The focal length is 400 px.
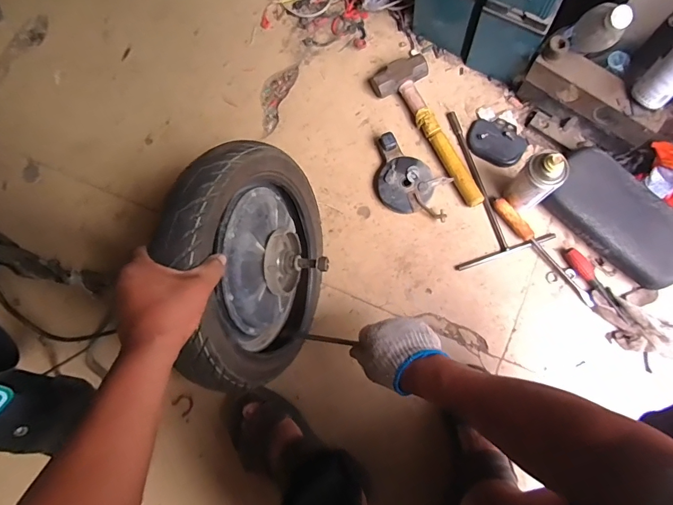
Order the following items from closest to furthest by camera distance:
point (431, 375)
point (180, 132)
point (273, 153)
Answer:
point (431, 375)
point (273, 153)
point (180, 132)

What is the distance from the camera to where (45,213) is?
2.824 ft

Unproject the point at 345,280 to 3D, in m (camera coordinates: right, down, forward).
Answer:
(0.020, 0.053, 0.771)

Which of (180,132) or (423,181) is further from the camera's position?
(180,132)

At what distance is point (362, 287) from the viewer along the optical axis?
76.4 cm

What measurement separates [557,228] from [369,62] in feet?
1.69

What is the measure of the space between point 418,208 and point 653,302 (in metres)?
0.48

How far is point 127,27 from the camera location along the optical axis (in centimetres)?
93.4

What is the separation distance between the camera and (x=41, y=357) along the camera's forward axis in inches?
31.32

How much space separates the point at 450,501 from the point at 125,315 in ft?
2.20

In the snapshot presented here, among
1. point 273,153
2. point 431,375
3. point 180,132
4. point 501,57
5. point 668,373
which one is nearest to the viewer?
point 431,375

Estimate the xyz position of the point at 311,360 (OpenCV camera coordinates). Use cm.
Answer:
(-4.4, 20.7, 77.9)

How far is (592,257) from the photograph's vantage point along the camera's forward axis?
725 mm

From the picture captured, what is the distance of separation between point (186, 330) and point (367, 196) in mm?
471

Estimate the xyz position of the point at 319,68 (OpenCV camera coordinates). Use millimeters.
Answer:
(-32, -391, 863)

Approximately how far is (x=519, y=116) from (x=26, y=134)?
1.04 metres

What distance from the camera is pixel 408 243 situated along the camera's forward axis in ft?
2.53

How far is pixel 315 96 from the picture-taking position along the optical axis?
0.86m

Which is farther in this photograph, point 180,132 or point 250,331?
point 180,132

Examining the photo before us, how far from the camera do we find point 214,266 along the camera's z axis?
466mm

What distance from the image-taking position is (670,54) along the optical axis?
1.886ft

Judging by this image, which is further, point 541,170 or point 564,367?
point 564,367

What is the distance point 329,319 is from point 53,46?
85.8cm
